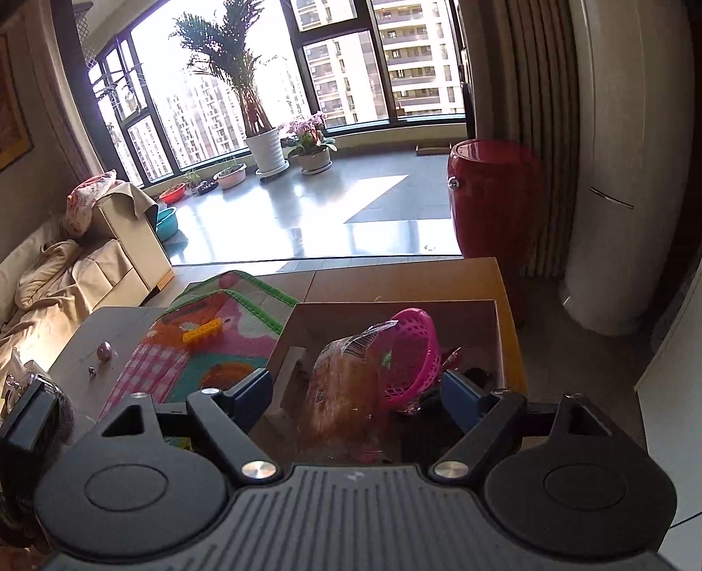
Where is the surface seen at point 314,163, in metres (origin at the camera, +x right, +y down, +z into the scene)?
(-0.339, -1.071, 2.472)

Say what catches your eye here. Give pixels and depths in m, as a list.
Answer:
- box [468, 331]: 0.297 m
- bread [346, 387]: 0.223 m
- red barrel [492, 192]: 0.683 m

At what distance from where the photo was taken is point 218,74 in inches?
84.29

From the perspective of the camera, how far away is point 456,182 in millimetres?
705

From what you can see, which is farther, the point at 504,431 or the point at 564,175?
the point at 564,175

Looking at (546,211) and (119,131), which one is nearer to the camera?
(546,211)

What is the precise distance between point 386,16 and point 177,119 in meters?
2.428

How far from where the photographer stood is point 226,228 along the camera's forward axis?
2.106 meters

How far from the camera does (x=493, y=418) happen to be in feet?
0.253

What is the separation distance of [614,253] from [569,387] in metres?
0.395

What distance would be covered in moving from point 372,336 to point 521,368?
16.4 centimetres

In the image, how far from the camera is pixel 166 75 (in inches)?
96.64

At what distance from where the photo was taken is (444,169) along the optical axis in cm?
205.9

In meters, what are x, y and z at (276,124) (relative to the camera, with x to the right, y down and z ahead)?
(-0.713, -1.518, 2.552)

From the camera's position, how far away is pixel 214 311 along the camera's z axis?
46.5 centimetres

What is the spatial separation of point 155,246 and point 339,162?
1.631 m

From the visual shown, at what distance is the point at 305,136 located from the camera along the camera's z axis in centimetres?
239.8

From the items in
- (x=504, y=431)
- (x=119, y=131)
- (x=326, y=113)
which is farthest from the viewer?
(x=119, y=131)
